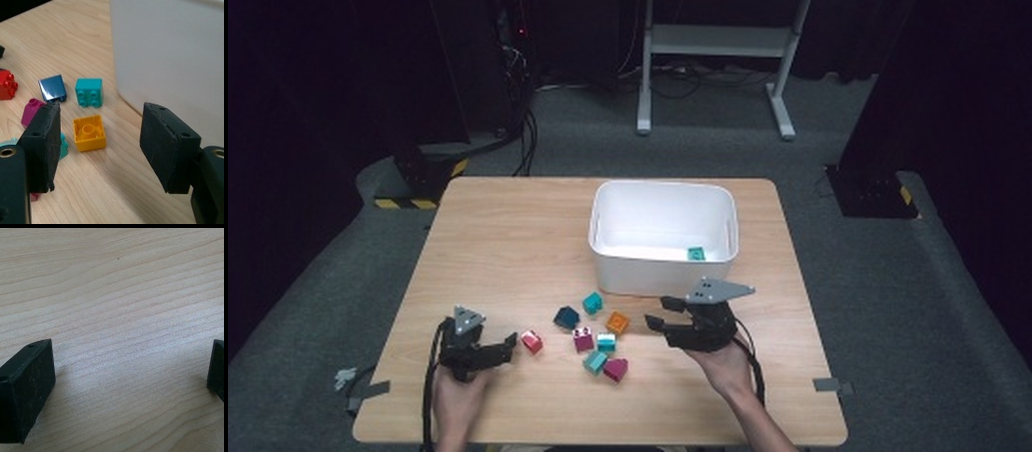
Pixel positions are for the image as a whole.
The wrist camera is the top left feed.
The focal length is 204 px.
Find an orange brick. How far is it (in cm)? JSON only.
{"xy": [89, 134], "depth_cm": 21.4}
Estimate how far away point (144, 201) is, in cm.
18.1
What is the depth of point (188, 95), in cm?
15.3
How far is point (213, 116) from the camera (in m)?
0.142
